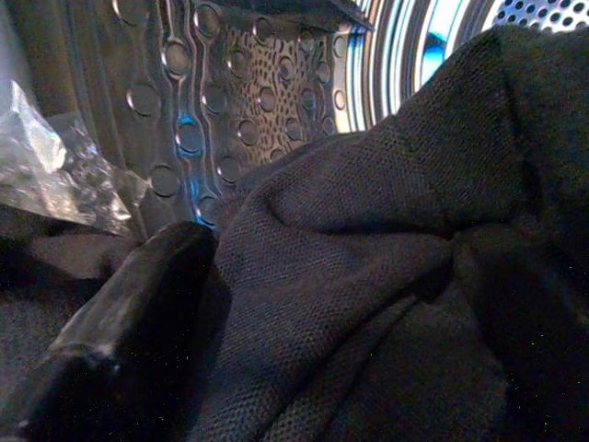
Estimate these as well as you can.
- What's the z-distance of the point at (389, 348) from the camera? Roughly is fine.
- 3in
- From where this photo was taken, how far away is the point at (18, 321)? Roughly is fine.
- 3in
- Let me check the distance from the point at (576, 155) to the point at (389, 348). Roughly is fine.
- 2in
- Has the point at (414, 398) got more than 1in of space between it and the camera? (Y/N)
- Y
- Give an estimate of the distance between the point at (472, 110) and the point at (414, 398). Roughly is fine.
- 2in
